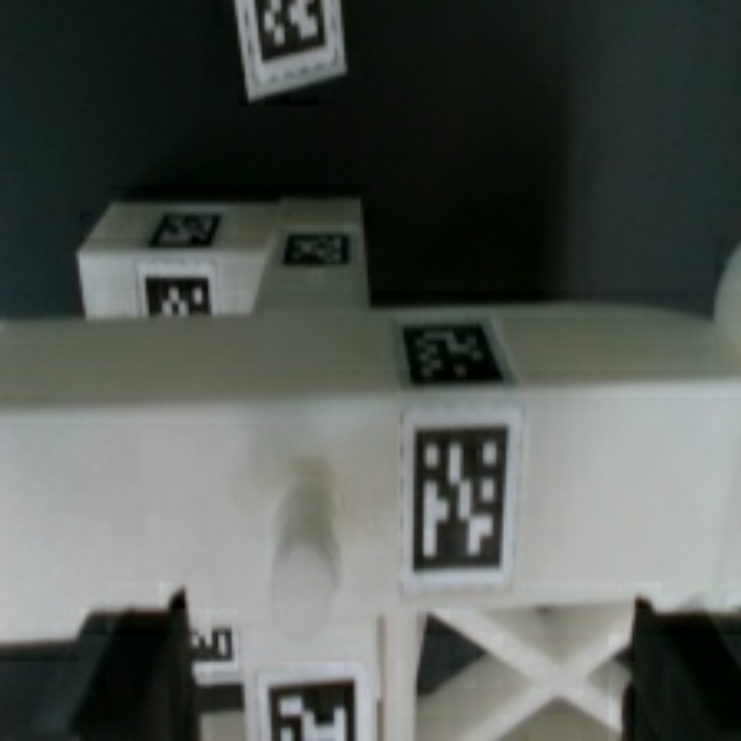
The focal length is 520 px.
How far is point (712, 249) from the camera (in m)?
0.211
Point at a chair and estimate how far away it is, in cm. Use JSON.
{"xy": [365, 415], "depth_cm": 10.4}
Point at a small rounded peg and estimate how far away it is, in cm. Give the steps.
Location: (305, 530)
Edge pixels: (276, 550), (339, 550)
Size in the image = 339 - 276 = 63 px
Real size ≈ 1.1 cm
Depth = focal length · real size / size in the image = 520 · 1.1 / 63 = 9.1 cm
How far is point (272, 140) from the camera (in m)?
0.190
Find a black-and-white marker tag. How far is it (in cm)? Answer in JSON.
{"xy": [461, 497], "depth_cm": 11.0}
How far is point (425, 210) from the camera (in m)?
0.199
